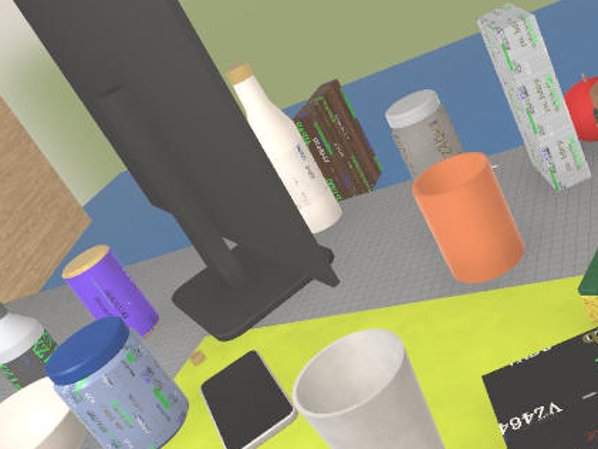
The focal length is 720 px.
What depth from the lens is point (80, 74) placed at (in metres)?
0.97

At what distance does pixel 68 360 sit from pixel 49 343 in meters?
0.23

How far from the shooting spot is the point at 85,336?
0.70m

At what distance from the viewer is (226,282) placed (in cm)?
87.6

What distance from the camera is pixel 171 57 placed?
1.972 feet

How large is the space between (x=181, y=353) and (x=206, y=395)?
5.58 inches

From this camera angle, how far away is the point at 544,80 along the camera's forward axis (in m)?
0.68

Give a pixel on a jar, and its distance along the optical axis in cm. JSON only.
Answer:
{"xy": [118, 388], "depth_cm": 65.8}

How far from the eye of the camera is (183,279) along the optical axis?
104.5 centimetres

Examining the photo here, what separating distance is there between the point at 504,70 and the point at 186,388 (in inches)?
18.21

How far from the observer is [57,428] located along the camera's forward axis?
703 mm

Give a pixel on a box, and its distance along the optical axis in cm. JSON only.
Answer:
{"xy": [534, 95], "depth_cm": 68.8}

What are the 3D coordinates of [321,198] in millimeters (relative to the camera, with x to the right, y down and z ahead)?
(30, -34, 937)

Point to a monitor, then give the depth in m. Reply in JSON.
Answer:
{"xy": [165, 112], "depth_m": 0.728}

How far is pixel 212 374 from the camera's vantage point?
76.3 centimetres

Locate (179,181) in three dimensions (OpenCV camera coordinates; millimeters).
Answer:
(-135, -49, 834)
